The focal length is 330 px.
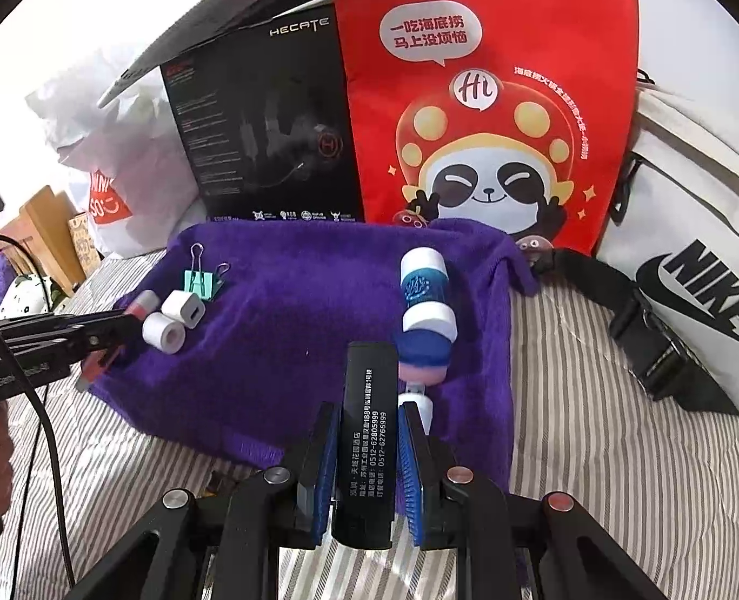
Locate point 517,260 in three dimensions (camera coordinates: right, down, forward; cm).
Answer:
(11.4, -3.2, 23.8)

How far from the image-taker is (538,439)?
176 millimetres

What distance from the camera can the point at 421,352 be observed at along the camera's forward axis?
0.618ft

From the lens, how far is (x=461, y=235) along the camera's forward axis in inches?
10.31

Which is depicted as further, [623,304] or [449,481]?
[623,304]

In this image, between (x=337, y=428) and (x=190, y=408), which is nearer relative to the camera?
(x=337, y=428)

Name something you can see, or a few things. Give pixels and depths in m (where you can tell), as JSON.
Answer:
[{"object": "blue-and-white tube", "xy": [422, 282], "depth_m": 0.228}, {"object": "white Nike bag", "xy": [707, 263]}, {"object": "black flat box", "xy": [365, 441], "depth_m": 0.104}, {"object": "striped cover", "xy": [632, 473], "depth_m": 0.142}, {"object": "pink-and-blue cap", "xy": [424, 360], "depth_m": 0.188}]

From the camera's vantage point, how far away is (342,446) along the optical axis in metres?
0.103

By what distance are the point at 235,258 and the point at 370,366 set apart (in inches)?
10.13

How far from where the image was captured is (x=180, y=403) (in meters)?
0.214

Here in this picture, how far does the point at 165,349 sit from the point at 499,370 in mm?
254

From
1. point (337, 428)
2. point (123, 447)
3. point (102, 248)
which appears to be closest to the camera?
point (337, 428)

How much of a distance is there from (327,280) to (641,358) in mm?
270

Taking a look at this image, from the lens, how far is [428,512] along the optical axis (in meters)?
0.063

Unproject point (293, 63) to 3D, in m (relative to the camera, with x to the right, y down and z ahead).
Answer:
(-0.065, -0.209, 0.232)

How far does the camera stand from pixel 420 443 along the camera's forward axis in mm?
87

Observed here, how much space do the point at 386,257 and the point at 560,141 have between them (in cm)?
17.8

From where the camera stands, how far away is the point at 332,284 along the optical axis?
0.936 ft
